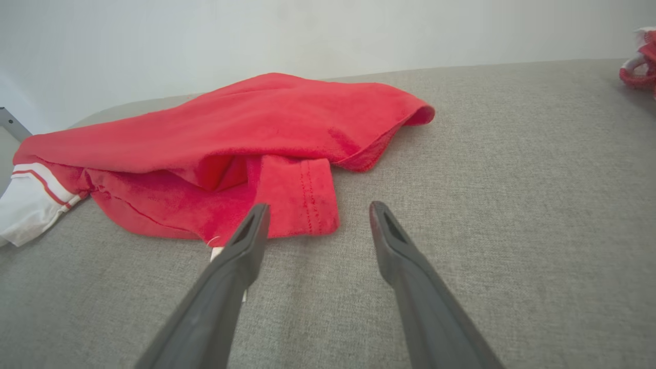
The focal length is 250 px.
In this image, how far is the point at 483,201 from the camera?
0.512ft

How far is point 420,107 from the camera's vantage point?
20.5cm

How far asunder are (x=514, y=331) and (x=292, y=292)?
0.11 meters

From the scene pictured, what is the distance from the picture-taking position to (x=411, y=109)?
8.06 inches

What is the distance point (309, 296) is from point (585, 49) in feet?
1.98

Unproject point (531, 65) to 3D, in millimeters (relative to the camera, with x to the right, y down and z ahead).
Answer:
(241, -164, 290)

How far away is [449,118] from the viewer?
224mm

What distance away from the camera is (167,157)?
0.583ft

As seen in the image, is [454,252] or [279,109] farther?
[279,109]

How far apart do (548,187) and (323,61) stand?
480 millimetres

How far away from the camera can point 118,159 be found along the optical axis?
193 millimetres

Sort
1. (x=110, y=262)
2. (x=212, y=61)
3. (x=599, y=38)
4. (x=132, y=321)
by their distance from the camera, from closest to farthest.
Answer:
(x=132, y=321) → (x=110, y=262) → (x=599, y=38) → (x=212, y=61)

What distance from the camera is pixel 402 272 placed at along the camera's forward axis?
0.08 m

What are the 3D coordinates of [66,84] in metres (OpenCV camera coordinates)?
(-0.789, -0.357, 0.711)

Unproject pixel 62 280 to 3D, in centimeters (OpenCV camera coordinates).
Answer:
(-20.6, 6.0, 18.4)

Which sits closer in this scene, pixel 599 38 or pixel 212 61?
pixel 599 38

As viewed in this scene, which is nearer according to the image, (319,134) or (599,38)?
(319,134)

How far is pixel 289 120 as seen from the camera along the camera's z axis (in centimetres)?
18.8

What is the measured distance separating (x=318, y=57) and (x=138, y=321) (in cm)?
52.6

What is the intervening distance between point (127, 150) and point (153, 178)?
0.03 metres

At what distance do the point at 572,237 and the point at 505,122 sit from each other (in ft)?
0.39

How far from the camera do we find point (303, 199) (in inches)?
5.98

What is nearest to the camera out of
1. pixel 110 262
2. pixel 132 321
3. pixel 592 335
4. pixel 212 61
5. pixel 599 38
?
pixel 592 335
